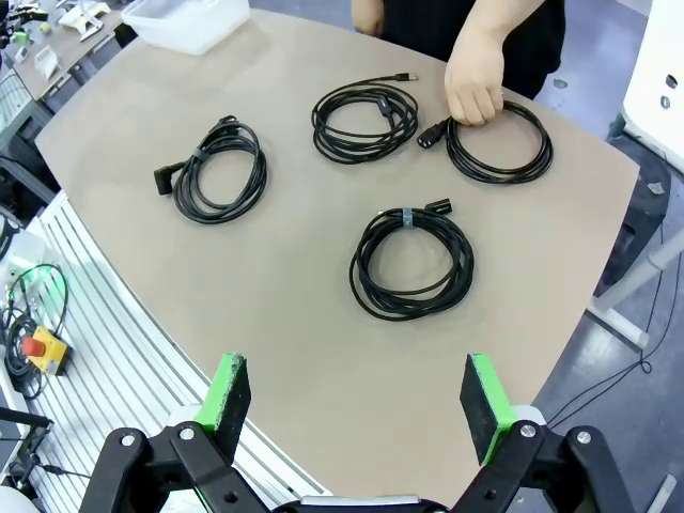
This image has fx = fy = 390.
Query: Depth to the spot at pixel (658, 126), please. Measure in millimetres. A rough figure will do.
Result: It's 493 mm away.
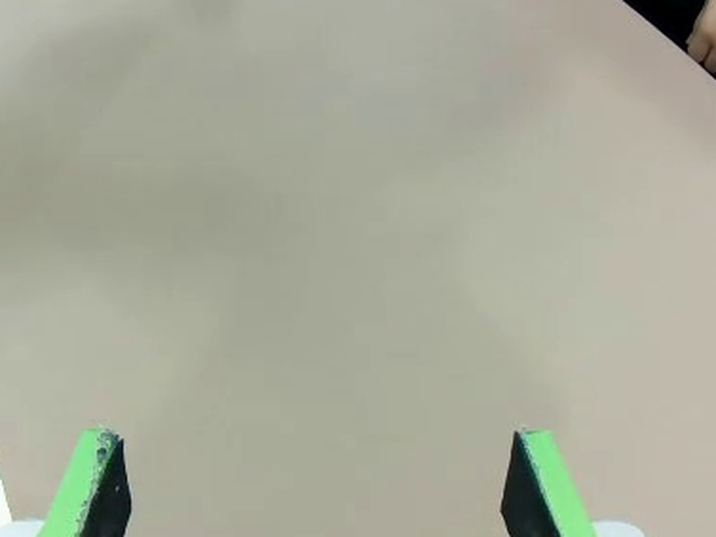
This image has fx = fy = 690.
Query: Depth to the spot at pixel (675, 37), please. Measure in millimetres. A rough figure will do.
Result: It's 784 mm away.
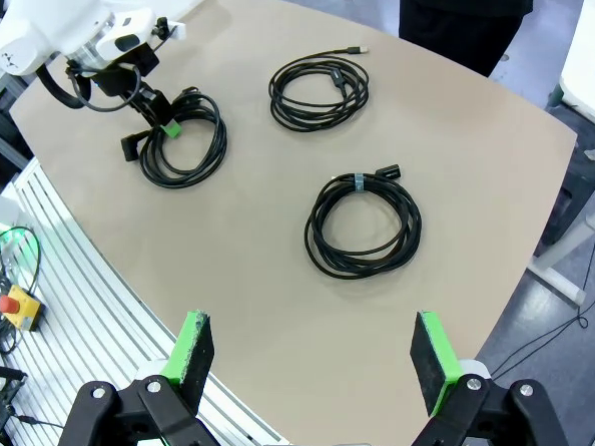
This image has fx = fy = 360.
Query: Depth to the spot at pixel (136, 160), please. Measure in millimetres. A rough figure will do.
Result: It's 564 mm away.
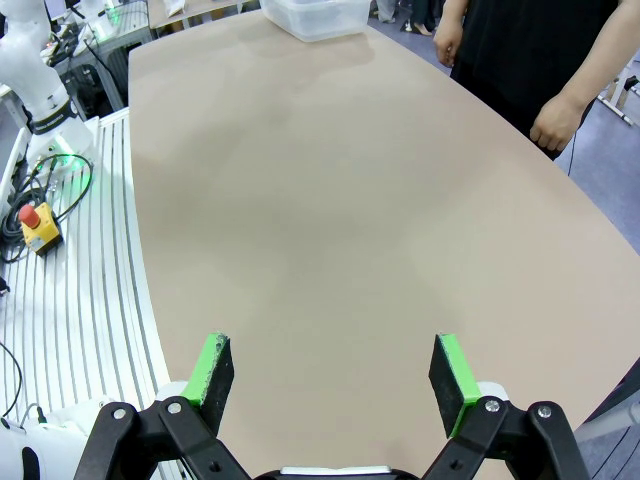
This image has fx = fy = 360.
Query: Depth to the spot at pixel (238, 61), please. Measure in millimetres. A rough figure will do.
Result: It's 692 mm away.
